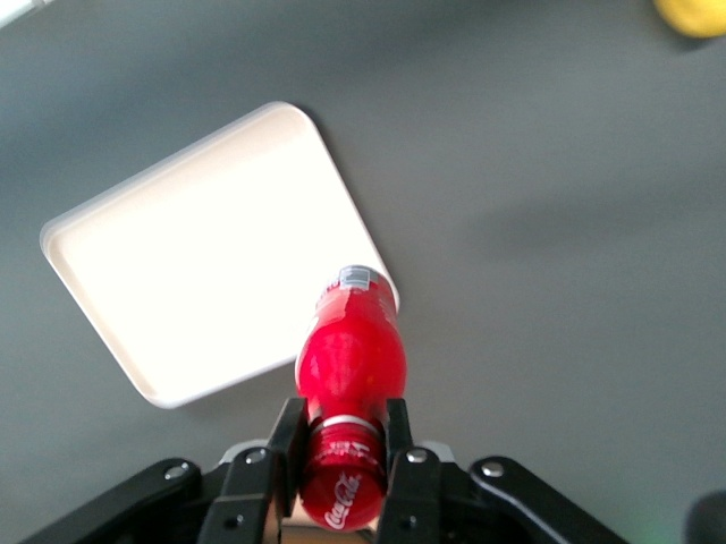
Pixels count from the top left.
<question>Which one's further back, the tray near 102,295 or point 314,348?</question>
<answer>That would be the tray near 102,295.</answer>
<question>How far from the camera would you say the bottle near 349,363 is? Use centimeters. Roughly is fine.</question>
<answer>The depth is 16 centimeters.</answer>
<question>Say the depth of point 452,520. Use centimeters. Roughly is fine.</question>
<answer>Roughly 10 centimeters.</answer>
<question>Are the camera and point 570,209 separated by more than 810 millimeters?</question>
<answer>Nope</answer>
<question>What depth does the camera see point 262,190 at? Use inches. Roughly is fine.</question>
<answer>Point 262,190 sits about 19 inches away.</answer>
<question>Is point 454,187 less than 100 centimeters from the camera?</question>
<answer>Yep</answer>
